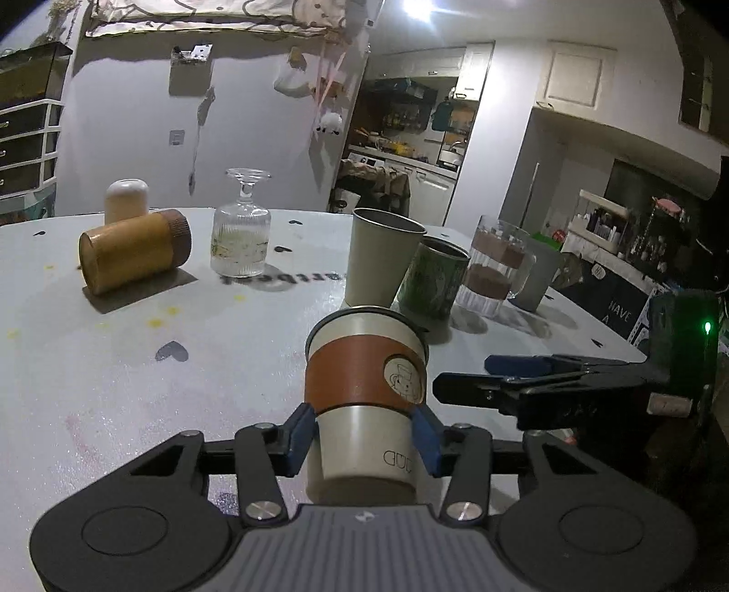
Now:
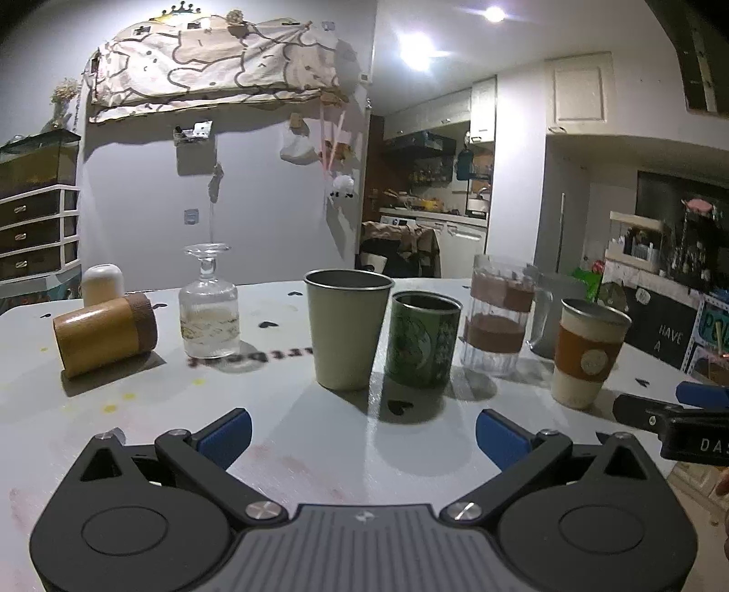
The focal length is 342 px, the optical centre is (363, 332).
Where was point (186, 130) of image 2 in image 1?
[184, 51]
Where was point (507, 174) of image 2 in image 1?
[487, 135]
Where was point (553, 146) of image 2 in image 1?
[537, 118]
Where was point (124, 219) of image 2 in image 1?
[107, 137]
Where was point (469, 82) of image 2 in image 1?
[464, 41]
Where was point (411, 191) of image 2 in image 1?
[383, 133]
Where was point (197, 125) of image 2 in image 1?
[196, 48]
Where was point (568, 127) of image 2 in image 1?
[556, 105]
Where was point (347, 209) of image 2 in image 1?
[330, 145]
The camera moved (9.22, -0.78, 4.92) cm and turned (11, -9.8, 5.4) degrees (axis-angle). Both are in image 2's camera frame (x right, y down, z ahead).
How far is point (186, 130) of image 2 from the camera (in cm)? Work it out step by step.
In image 1: (184, 51)
Lens distortion: too large to triangulate
Estimated depth ≈ 90.3 cm
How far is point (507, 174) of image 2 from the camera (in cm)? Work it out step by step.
In image 1: (487, 135)
Lens distortion: too large to triangulate
Estimated depth ≈ 176.9 cm
